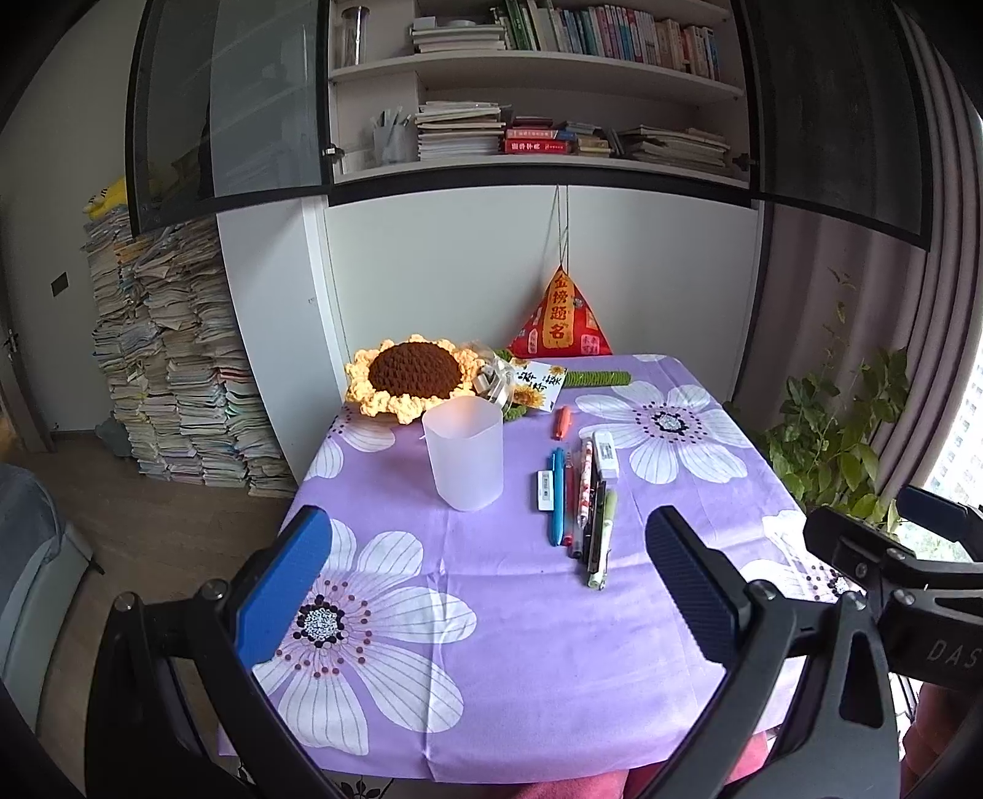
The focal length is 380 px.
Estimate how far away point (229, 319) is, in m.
0.80
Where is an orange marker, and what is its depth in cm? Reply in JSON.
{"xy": [564, 417], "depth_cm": 49.4}
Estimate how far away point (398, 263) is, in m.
0.76
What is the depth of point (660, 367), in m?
0.62
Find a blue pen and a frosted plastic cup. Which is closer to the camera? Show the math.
Blue pen: at (558, 453), depth ≈ 43.5 cm
Frosted plastic cup: at (466, 476), depth ≈ 35.2 cm
Depths: 35.2 < 43.5
Closer: frosted plastic cup
